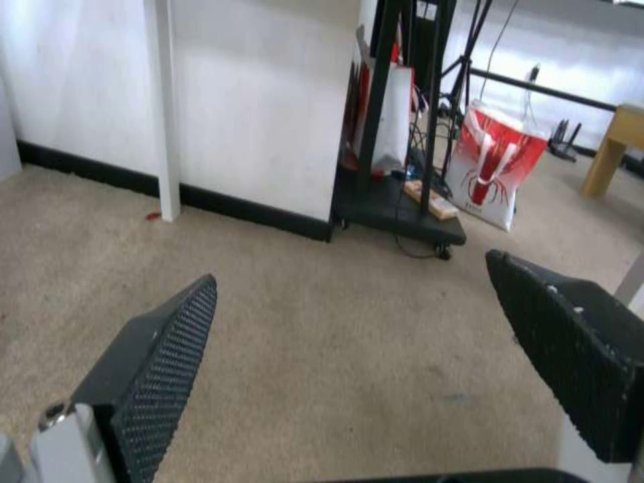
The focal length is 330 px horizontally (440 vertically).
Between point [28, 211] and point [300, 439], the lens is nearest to point [300, 439].
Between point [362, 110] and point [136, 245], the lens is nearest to point [136, 245].
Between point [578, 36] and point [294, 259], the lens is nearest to point [294, 259].
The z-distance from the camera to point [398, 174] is 47.7 in.
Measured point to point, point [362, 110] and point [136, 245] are 28.6 in apart.
